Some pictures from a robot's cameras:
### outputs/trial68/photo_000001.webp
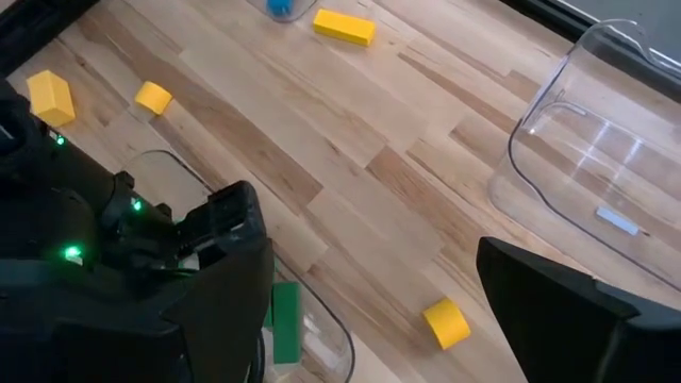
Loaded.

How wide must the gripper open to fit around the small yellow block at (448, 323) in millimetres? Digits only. 33
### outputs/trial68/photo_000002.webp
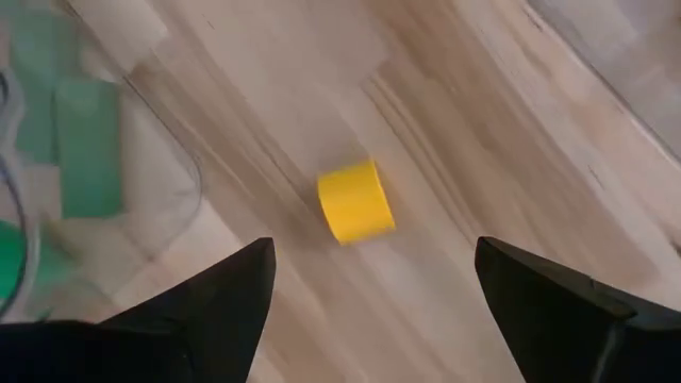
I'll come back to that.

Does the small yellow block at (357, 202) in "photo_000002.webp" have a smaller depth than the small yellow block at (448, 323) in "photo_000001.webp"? yes
